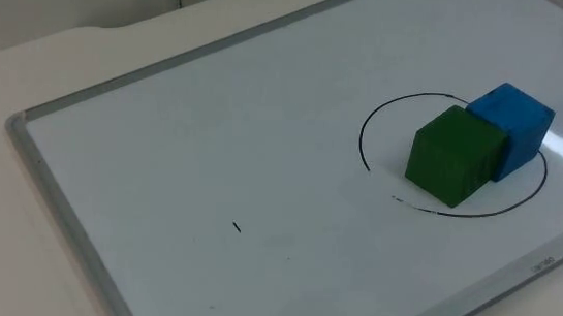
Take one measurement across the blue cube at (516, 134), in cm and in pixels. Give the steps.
Real span ≈ 6.7 cm
Edge pixels: (491, 92), (531, 159)
Apparent span = √((531 − 491)² + (159 − 92)²) = 78 px
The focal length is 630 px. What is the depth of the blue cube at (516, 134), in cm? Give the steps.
Distance from the camera = focal length × real span / apparent span = 630 × 6.7 / 78 = 54.1 cm
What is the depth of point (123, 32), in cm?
69.6
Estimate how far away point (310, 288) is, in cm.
46.6
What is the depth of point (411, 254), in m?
0.482
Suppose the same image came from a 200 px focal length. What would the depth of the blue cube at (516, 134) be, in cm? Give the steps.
Distance from the camera = focal length × real span / apparent span = 200 × 6.7 / 78 = 17.2 cm
